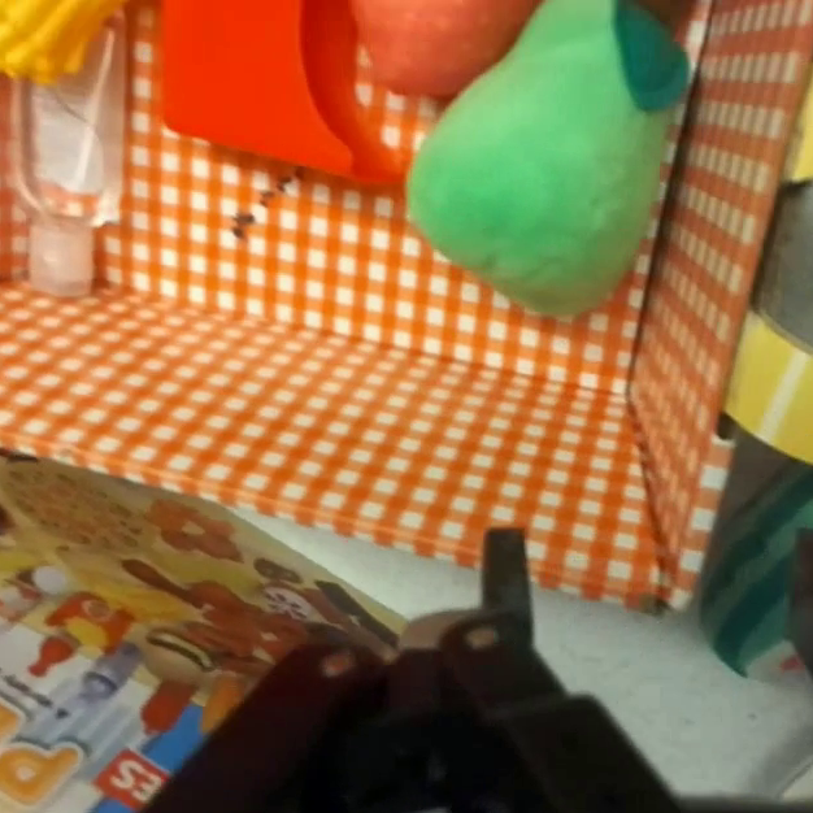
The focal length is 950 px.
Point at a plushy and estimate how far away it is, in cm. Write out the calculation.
Pixel: (544, 170)
Endpoints: (471, 83), (657, 204)
Span in pixels = sqrt((657 - 471)^2 + (204 - 83)^2) = 222 px
Real span: about 5.6 cm
Depth = focal length * real span / span in pixels = 950 * 5.6 / 222 = 24.0 cm
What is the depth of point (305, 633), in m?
0.33
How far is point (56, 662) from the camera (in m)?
0.27
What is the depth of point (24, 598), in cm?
27.9
